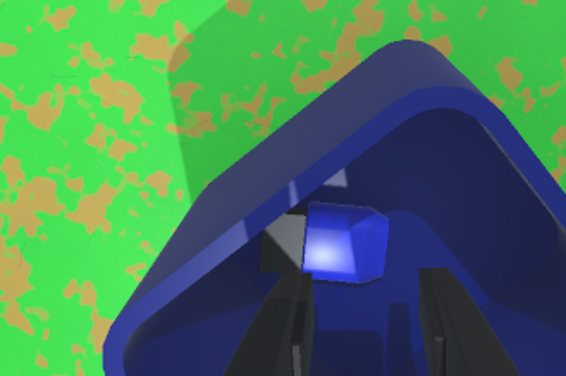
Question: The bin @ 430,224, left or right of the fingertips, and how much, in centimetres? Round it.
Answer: 2 to the right

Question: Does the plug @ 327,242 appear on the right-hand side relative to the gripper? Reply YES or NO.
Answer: NO

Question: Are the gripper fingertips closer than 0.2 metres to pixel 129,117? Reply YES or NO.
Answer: YES

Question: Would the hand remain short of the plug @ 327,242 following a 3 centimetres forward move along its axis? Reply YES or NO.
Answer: YES

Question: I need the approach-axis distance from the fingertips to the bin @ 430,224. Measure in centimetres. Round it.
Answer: 7

